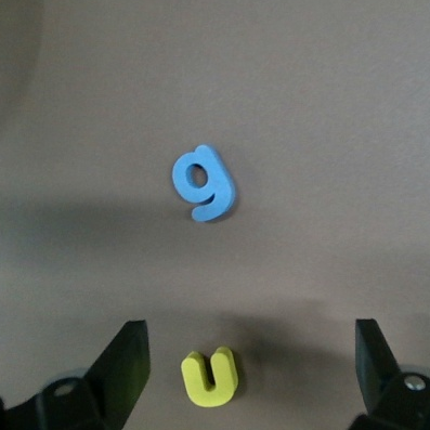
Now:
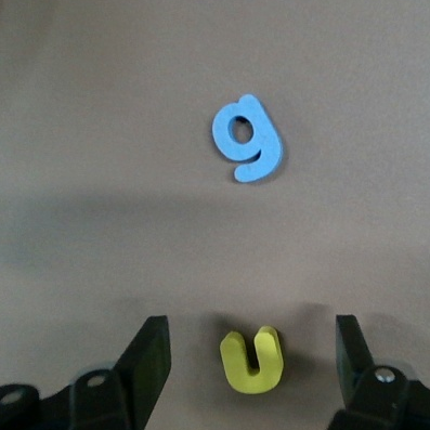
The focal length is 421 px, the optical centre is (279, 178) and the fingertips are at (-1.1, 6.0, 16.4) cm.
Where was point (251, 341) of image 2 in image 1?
[208, 361]
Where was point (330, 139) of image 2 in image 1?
[278, 182]
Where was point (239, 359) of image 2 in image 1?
[198, 376]
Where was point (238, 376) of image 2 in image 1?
[197, 391]
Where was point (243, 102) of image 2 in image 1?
[198, 151]
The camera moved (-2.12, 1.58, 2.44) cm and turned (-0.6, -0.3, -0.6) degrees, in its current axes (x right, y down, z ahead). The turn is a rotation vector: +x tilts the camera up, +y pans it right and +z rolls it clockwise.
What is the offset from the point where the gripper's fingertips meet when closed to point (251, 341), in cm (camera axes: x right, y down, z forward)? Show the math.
Match in image 1: (208, 361)
Lens distortion: small
With the camera's turn undone = (208, 361) rotated by (0.6, 0.3, 0.6) degrees = (209, 355)
Parallax in x = 209 - 251 = -42 px
Pixels from centre = 209 - 279 = -70 px
Depth = (focal length * move right - pixels from centre * move ahead) / parallax = (421 * (-2.12) - (-70) * 2.44) / (-42) = (-892.52 - (-170.8)) / (-42) = -721.72 / (-42) = 17.2 cm
Right of the camera = (x - centre x) * depth / focal length = (251 - 279) * 17.2 / 421 = -1.1 cm
Down from the camera = (y - centre y) * depth / focal length = (341 - 178) * 17.2 / 421 = 6.7 cm
Offset = (right, down, depth) - fingertips = (-1.1, 6.7, 17.2) - (-1.1, 6.0, 16.4) = (0.0, 0.7, 0.8) cm
Would closing now pinch that exact spot? maybe
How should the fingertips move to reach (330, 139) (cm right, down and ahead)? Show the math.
Match in image 1: (278, 182)
Lens distortion: small
With the camera's turn undone = (278, 182) rotated by (0.6, 0.3, 0.6) degrees = (280, 178)
Parallax in x = 280 - 330 = -50 px
Pixels from centre = 280 - 279 = 1 px
Depth = (focal length * move right - pixels from centre * move ahead) / parallax = (421 * (-2.12) - 1 * 2.44) / (-50) = (-892.52 - 2.44) / (-50) = -894.96 / (-50) = 17.9 cm
Right of the camera = (x - centre x) * depth / focal length = (330 - 279) * 17.9 / 421 = 2.2 cm
Down from the camera = (y - centre y) * depth / focal length = (139 - 178) * 17.9 / 421 = -1.7 cm
Offset = (right, down, depth) - fingertips = (2.2, -1.7, 17.9) - (-1.1, 6.0, 16.4) = (3.3, -7.7, 1.5) cm
Would closing now pinch that exact spot? no
